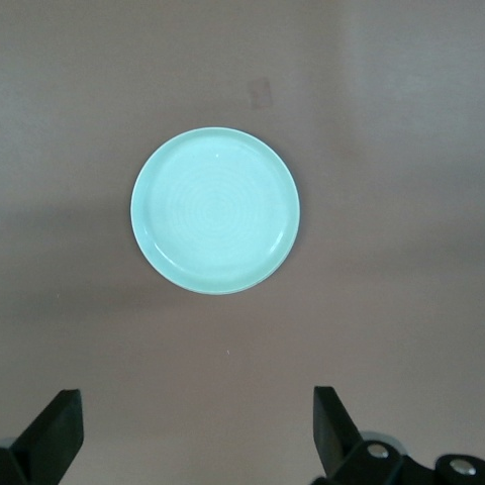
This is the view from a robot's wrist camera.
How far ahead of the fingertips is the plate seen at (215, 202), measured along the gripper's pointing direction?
11.3 inches from the fingertips.
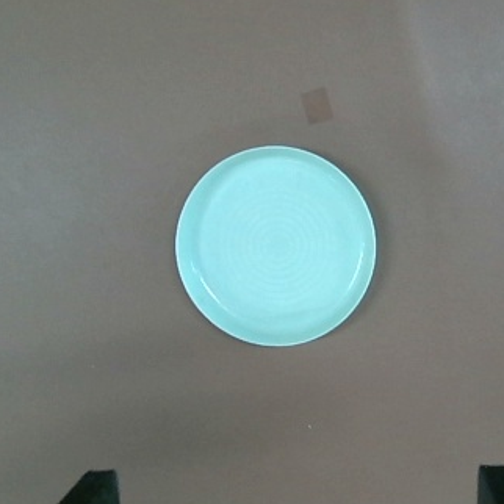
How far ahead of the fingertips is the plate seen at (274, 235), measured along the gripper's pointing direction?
16.3 inches from the fingertips.
